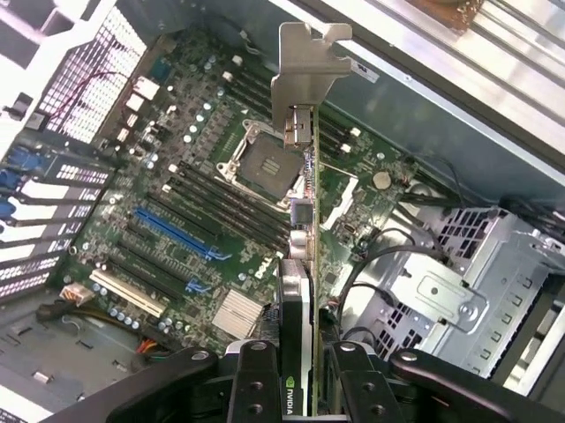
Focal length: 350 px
The distance from the camera to pixel (528, 381) is 252 millimeters.
The distance from the camera to pixel (235, 100) is 382 millimeters.
The distance from the camera to pixel (539, 317) is 317 millimeters.
The distance from the camera to pixel (97, 15) is 245 millimeters.
The distance from the camera to pixel (499, 337) is 317 millimeters.
